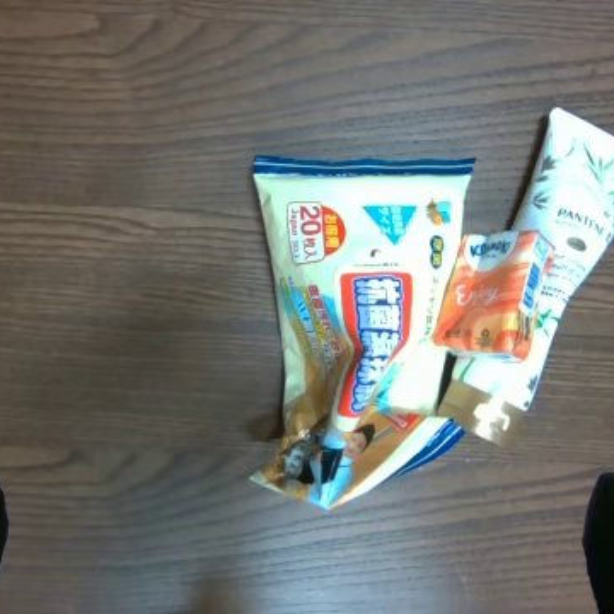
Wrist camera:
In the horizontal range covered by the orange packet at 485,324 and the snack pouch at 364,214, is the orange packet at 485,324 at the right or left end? Right.
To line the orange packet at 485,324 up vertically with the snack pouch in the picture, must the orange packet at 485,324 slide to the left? Yes.
